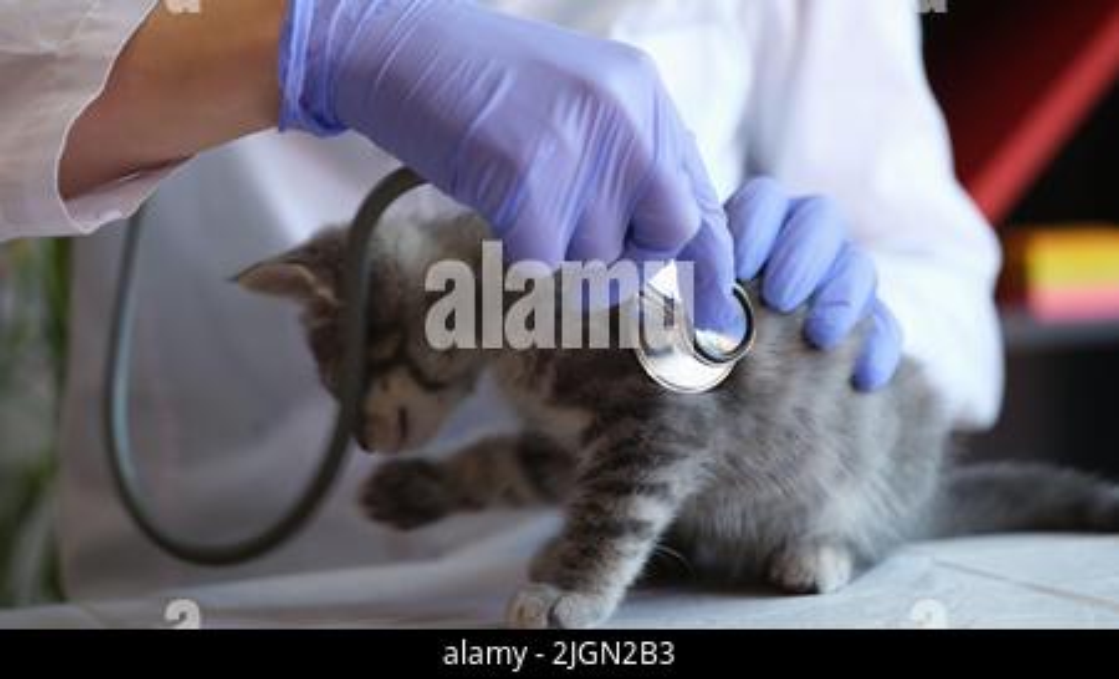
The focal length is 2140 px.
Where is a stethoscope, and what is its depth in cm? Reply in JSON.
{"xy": [652, 354], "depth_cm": 77.9}
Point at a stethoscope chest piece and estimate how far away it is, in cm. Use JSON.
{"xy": [685, 341], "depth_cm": 76.6}
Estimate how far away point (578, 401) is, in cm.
82.3
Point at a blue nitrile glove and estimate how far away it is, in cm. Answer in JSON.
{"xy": [814, 272], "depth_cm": 82.3}
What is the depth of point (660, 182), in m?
0.733
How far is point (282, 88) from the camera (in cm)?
74.2
